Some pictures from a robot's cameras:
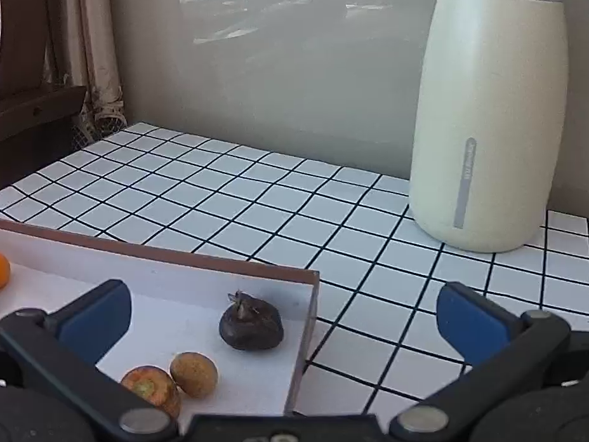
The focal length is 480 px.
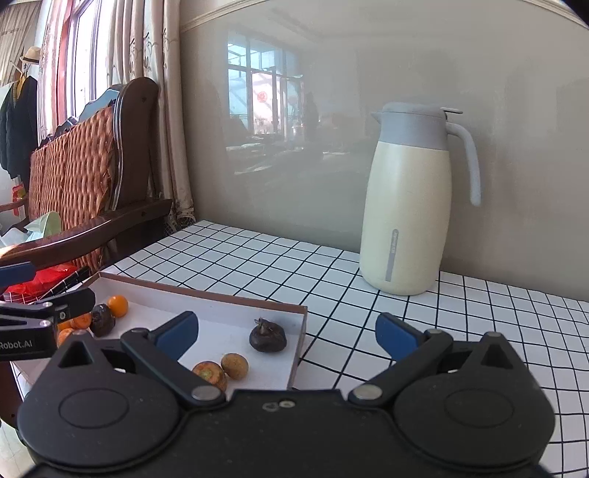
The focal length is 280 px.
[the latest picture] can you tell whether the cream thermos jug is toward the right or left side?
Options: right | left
right
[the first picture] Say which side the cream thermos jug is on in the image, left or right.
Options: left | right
right
